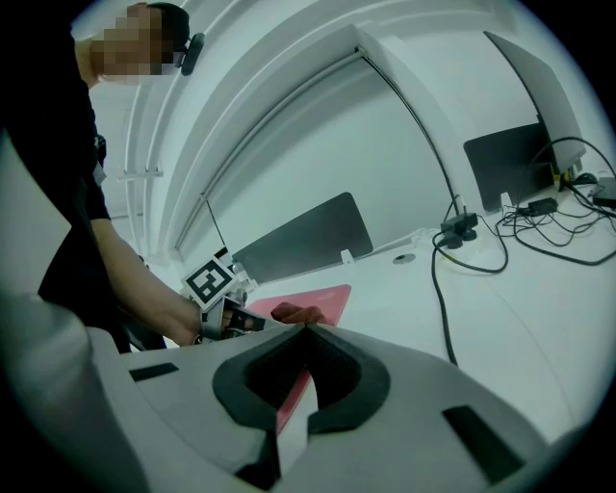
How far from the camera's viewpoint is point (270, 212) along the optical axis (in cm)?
100.1

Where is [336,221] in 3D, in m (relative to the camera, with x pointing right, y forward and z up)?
(0.107, 0.529, 0.103)

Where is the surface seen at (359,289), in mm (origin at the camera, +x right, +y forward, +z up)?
(130, 345, -99)

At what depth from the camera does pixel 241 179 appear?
1046 mm

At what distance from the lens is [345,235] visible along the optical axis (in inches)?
20.91

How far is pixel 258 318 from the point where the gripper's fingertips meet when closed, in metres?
0.11

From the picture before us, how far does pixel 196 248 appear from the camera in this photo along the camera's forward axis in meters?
1.80

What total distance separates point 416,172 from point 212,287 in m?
0.85

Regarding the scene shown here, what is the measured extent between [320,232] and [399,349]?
1.710 ft

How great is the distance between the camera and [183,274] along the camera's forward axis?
224.3 cm

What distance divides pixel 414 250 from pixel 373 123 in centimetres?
65.7

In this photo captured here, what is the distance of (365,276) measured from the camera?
39.3 cm

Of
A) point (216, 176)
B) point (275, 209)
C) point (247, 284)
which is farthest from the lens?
point (216, 176)

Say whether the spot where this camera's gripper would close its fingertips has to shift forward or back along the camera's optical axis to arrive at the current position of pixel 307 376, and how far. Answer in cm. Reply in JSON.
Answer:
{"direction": "forward", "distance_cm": 5.8}

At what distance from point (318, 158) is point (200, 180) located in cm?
114.7

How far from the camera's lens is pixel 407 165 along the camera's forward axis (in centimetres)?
55.6

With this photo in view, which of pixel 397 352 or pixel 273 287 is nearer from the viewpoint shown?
pixel 397 352

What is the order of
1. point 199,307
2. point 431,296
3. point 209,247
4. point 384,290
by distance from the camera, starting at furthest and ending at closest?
1. point 209,247
2. point 384,290
3. point 431,296
4. point 199,307

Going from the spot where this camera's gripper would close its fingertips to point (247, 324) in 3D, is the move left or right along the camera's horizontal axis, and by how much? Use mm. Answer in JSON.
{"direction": "left", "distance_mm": 75}

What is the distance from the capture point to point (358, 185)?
2.283 feet

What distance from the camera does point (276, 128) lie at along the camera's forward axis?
0.79 m

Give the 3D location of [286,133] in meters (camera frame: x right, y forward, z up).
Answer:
(-0.133, 0.771, 0.733)

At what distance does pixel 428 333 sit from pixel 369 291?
6.95 inches

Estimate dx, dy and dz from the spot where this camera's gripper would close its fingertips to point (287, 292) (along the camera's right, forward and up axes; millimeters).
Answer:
(-73, 452, -115)

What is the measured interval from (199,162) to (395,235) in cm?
150.5

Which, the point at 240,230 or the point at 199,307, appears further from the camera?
the point at 240,230

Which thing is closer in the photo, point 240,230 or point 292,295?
point 292,295
